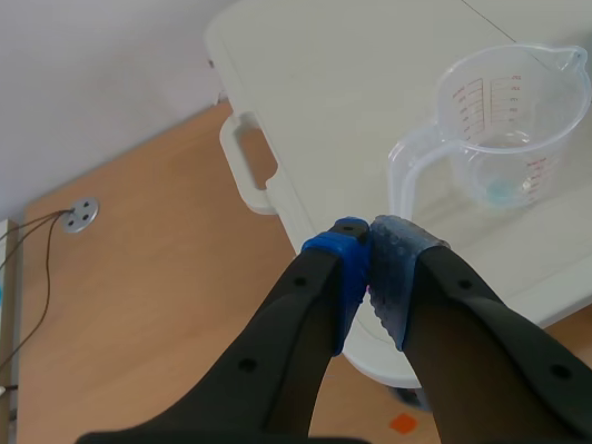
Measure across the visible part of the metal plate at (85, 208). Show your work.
Physical size ≈ 7.6 cm
Opposite edges: (65, 230), (96, 199)
Size in pixels = √((96 - 65)² + (230 - 199)²) = 44 px
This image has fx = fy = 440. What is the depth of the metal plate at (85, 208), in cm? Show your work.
Depth = focal length · physical size / size in pixels = 440 · 7.6 / 44 = 76.0 cm
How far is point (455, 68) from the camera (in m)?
0.305
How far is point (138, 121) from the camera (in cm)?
80.7
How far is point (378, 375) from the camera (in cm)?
29.3
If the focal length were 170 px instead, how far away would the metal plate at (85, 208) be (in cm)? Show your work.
Depth = focal length · physical size / size in pixels = 170 · 7.6 / 44 = 29.4 cm
